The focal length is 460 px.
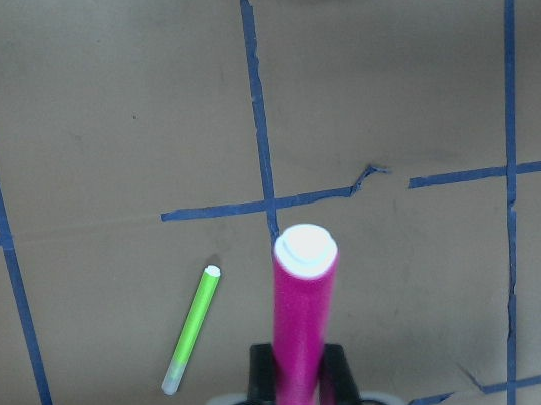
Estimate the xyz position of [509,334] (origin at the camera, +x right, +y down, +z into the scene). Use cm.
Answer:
(25.3, 14.0, 49.2)

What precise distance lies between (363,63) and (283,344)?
1.116ft

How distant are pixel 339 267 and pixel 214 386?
0.174 m

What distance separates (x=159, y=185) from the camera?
1.375 ft

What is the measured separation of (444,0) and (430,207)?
18.9cm

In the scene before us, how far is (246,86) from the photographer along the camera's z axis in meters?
0.411

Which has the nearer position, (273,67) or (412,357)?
(273,67)

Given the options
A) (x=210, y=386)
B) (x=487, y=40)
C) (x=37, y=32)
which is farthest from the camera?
(x=210, y=386)

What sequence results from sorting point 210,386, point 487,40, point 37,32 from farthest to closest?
point 210,386
point 487,40
point 37,32

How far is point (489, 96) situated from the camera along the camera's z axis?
1.440 ft

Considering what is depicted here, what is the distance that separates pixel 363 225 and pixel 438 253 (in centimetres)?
8.3

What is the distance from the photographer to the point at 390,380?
48.6cm

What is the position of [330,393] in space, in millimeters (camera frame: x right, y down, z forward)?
(17, 55, 134)

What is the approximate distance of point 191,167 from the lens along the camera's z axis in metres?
0.419

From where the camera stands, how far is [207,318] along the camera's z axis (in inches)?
17.68

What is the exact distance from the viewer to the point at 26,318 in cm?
42.8

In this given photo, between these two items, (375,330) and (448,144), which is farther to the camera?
(375,330)

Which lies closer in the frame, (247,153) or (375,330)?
(247,153)

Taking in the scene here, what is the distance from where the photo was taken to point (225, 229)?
43.4 cm

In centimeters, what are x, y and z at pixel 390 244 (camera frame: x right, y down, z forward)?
(11.8, 4.1, 45.6)

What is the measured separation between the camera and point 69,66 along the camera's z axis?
391mm

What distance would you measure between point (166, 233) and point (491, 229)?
0.320 m

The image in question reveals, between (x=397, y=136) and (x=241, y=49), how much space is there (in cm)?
16.5
